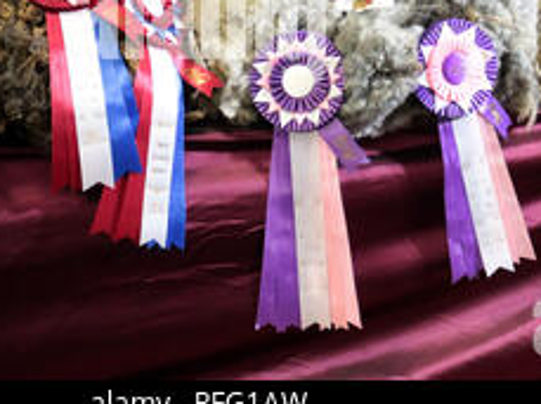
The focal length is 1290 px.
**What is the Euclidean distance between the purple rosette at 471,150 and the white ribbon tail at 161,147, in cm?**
38 cm

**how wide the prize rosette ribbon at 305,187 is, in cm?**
That'd be about 12 cm.

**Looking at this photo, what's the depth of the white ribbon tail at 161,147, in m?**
Somewhere near 1.48 m.

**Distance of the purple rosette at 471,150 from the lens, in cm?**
Depth: 155 cm.

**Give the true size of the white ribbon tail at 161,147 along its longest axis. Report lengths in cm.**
around 22 cm

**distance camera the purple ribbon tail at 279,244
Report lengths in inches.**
I'd estimate 59 in.

